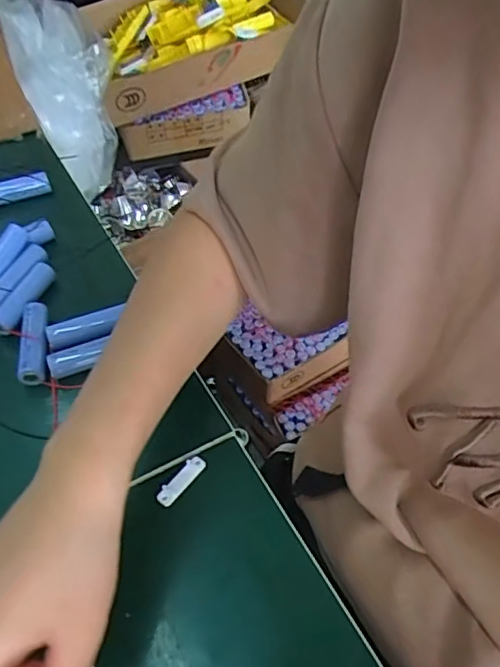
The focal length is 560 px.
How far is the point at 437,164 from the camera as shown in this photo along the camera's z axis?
20.7 cm

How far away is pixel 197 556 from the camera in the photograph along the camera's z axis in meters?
0.32

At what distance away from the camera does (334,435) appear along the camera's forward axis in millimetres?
445

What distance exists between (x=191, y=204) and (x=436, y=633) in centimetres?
30.0

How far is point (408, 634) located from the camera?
1.095 ft

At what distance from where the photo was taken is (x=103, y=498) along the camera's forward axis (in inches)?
10.35

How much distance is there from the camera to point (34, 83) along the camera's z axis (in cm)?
75.2

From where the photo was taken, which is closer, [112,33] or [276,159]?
[276,159]

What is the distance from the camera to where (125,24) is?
969 mm

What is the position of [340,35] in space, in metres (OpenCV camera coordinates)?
(0.034, -0.110, 0.221)

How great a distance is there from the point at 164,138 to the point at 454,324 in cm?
79.0

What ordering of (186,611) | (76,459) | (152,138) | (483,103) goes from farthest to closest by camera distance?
(152,138) → (186,611) → (76,459) → (483,103)

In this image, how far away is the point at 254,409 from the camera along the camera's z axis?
42.36 inches

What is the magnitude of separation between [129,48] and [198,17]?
0.12m

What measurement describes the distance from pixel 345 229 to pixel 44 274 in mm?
276

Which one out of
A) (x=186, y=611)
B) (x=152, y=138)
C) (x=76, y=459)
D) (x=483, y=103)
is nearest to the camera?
(x=483, y=103)

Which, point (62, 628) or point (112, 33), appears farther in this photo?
point (112, 33)

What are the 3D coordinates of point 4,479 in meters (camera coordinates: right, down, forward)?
(-0.155, 0.092, 0.350)

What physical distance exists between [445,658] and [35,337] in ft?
1.11

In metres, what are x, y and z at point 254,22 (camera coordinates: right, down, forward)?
(0.008, -0.505, 0.975)

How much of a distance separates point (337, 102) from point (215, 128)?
0.77m

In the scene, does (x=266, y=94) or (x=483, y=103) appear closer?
(x=483, y=103)

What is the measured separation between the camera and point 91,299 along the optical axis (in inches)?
19.49
